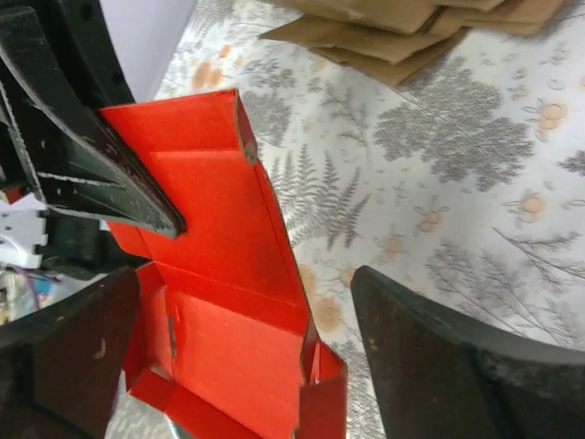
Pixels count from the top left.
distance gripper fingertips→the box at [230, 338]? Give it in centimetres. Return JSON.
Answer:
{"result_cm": 10.3}
